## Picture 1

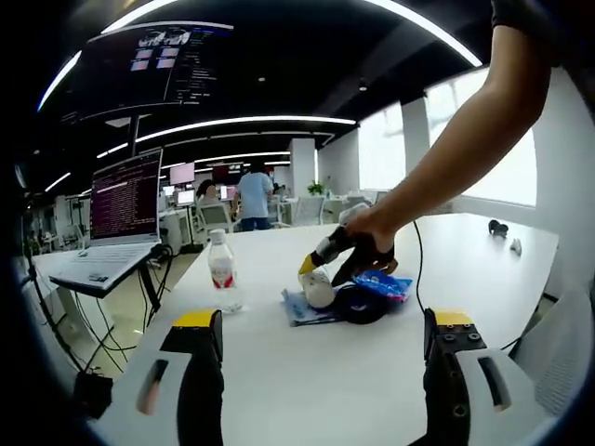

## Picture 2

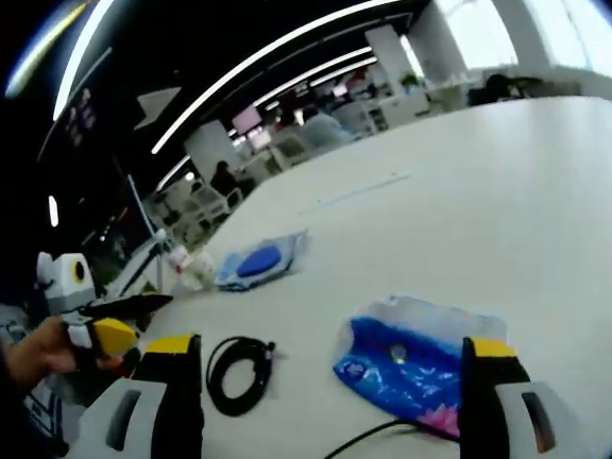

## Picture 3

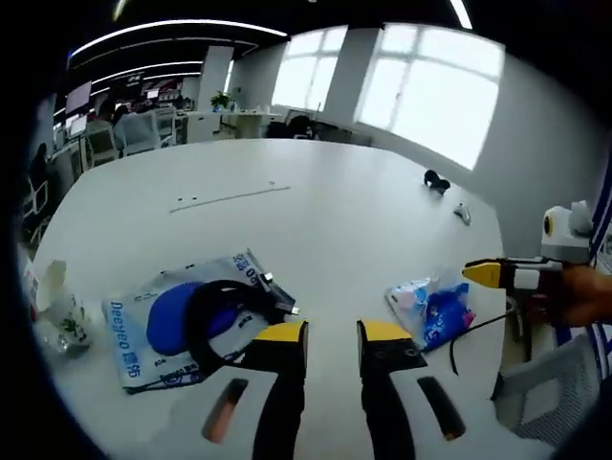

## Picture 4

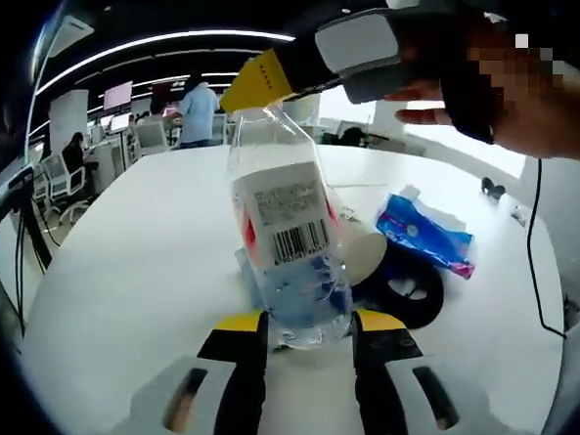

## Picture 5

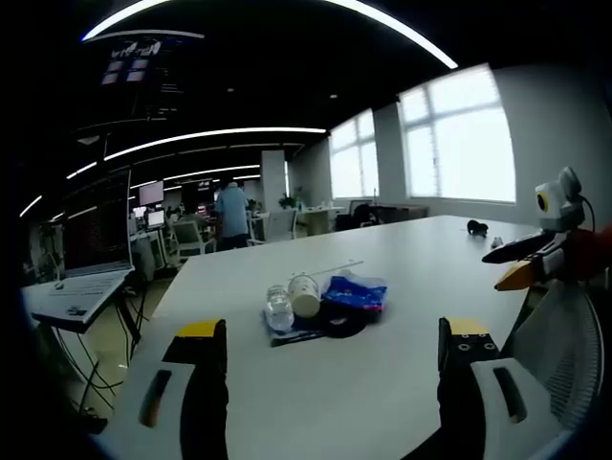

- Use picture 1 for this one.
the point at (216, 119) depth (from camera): 3.37m
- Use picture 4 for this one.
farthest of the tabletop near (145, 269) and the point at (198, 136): the point at (198, 136)
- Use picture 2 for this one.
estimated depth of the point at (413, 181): 0.42m
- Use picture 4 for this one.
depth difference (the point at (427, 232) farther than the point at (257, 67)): 0.13m
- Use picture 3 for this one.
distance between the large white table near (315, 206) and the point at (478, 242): 0.54m
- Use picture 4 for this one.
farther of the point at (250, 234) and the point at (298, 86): the point at (250, 234)
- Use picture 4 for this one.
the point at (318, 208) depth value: 0.10m
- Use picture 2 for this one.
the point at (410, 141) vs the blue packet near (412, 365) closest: the blue packet near (412, 365)
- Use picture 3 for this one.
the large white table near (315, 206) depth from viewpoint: 0.43m
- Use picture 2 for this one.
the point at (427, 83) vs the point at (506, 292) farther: the point at (427, 83)
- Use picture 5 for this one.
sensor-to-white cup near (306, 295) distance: 0.36m
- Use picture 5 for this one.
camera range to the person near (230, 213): 2.58m
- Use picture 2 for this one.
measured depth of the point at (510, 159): 0.30m
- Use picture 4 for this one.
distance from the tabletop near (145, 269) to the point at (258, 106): 0.21m
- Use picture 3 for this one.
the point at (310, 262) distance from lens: 0.29m
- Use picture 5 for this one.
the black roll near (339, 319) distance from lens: 0.39m
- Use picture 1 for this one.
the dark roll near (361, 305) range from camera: 0.37m
